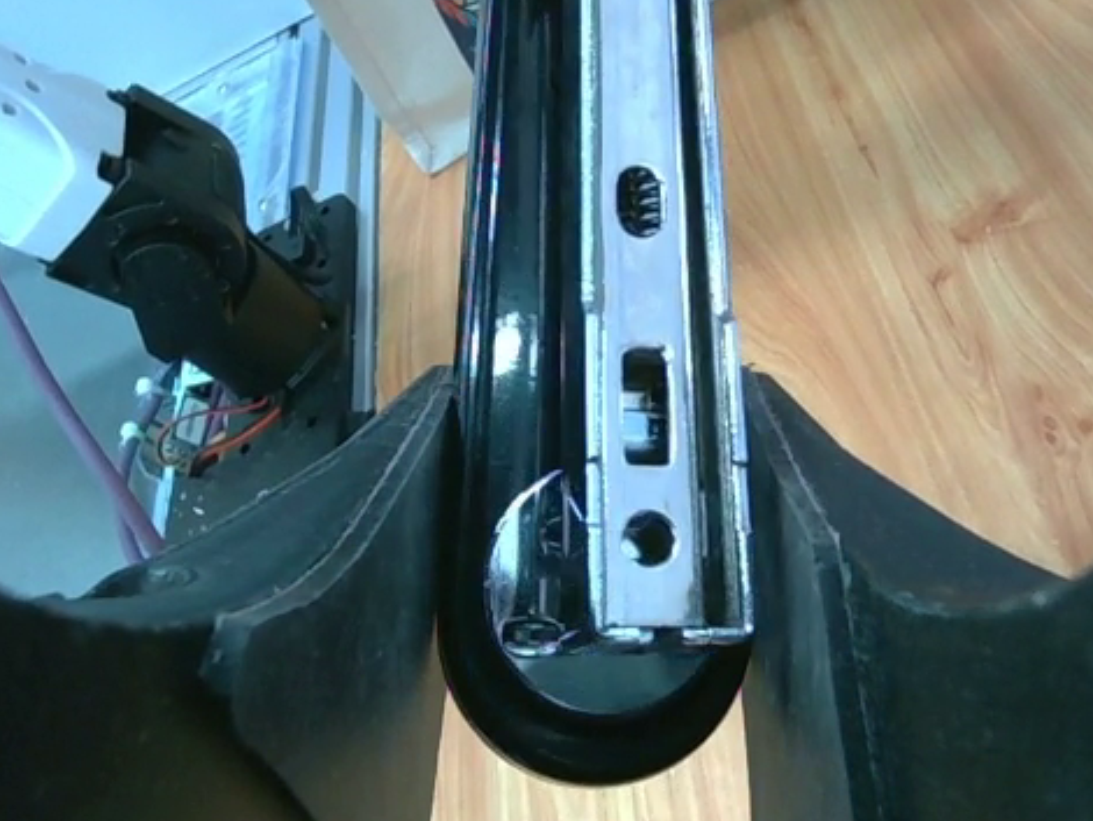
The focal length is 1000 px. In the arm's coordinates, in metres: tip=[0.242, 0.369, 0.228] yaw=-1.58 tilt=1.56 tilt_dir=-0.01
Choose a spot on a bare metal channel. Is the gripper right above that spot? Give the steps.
Bare metal channel: at (643, 191)
Where the gripper would land: (552, 398)
Gap right in the image ≈ 0.025 m
Gap up in the image ≈ 0.011 m
Image right, in the arm's axes = (cos(yaw), sin(yaw)) = (cos(-1.58), sin(-1.58)) = (-0.009, -1.000)
Image up, in the arm's axes = (-sin(yaw), cos(yaw)) = (1.000, -0.009)
Move = gap right · image right + gap up · image up = 0.025 · (-0.009, -1.000) + 0.011 · (1.000, -0.009) = (0.011, -0.025) m
New position = tip + move = (0.242, 0.369) + (0.011, -0.025) = (0.253, 0.344) m
Length of the move = √(0.011² + (-0.025)²) = 0.027 m
Lined up (within 0.02 m)? 0.027 ≥ 0.02, so no
